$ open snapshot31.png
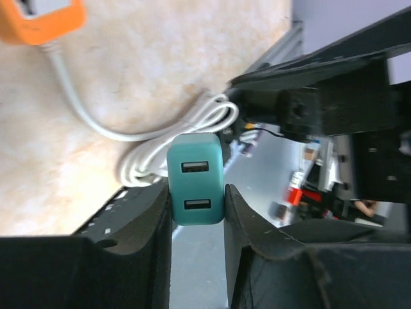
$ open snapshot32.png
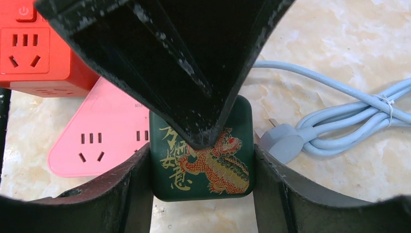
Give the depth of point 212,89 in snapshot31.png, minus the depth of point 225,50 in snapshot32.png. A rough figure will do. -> 33 cm
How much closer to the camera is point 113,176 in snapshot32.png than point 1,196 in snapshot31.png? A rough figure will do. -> 10 cm
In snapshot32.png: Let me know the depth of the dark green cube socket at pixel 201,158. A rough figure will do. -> 12 cm
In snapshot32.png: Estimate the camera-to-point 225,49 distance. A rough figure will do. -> 8 cm
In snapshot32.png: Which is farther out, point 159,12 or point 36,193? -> Point 36,193
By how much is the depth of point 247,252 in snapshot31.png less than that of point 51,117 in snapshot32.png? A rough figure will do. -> 15 cm
